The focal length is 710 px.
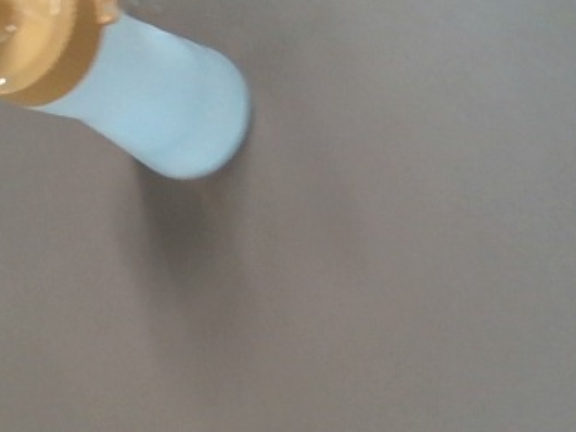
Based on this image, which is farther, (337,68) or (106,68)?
(337,68)

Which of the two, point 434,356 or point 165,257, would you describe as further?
point 165,257

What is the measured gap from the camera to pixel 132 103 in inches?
10.48

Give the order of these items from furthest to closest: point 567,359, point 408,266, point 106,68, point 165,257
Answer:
point 165,257 > point 408,266 > point 567,359 > point 106,68

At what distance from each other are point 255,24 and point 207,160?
0.078 metres

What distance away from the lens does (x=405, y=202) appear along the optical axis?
34.1cm

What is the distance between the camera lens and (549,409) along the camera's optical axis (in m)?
0.317

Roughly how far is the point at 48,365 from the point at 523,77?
28.6cm

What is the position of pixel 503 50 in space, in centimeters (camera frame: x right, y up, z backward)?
(9.7, 7.6, -33.5)

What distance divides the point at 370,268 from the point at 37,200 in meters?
0.195

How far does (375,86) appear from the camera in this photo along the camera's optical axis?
13.76 inches

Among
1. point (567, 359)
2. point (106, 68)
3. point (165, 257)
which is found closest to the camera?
point (106, 68)

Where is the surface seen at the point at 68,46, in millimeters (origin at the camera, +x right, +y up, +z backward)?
(-69, 54, -217)

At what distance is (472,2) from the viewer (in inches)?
13.41

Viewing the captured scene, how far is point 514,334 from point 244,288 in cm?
12.6

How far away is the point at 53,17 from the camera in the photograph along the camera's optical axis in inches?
8.47

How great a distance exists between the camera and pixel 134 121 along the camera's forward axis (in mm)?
278

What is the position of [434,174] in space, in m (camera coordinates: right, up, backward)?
(0.067, 0.019, -0.338)

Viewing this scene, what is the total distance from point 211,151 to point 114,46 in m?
0.110

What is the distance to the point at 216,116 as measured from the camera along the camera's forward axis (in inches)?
13.09

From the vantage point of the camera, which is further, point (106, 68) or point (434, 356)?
point (434, 356)

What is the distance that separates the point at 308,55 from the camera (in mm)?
360

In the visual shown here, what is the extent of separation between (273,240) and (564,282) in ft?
0.431
